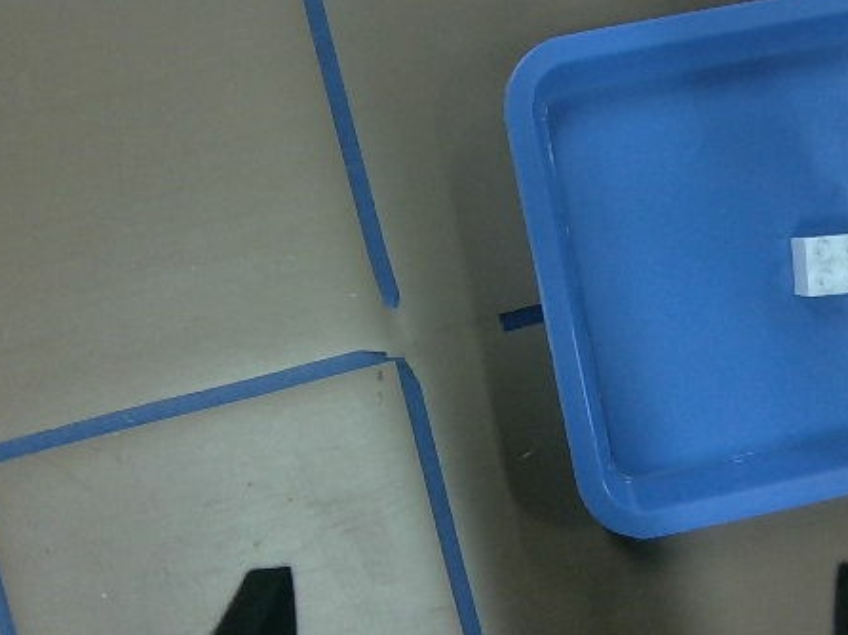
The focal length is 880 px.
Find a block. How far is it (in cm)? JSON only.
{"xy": [828, 263], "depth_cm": 47.6}
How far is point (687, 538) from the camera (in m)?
0.495
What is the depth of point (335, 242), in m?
0.479
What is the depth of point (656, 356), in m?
0.492
